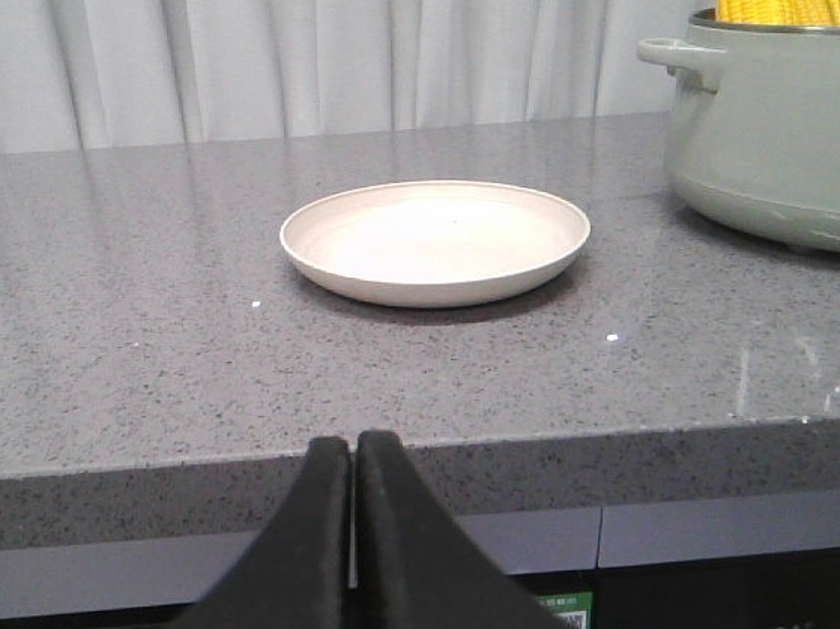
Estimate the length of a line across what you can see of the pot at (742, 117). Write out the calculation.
Real size ≈ 12.3 cm
Edges: (742, 24), (742, 230)
Apparent size = 230 - 24 = 206 px
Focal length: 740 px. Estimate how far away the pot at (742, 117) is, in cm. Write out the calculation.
Distance from the camera = focal length · real size / apparent size = 740 · 12.3 / 206 = 44.2 cm
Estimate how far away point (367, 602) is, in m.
0.093
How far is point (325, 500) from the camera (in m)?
0.093
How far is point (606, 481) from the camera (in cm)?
32.3
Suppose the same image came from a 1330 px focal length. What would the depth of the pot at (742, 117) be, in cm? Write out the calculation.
Distance from the camera = focal length · real size / apparent size = 1330 · 12.3 / 206 = 79.4 cm
